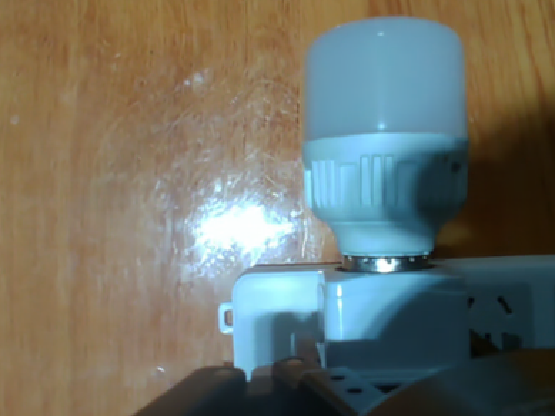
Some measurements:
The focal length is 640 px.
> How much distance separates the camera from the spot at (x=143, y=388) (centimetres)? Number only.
28.9
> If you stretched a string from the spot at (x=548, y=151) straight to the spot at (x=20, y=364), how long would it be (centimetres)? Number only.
25.2
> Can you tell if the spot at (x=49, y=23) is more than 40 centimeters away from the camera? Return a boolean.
false
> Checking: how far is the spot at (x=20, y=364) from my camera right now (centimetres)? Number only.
29.3
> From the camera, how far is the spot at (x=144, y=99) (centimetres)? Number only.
29.2
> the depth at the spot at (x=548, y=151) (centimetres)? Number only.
28.1
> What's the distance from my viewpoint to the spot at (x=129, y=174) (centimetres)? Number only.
29.2
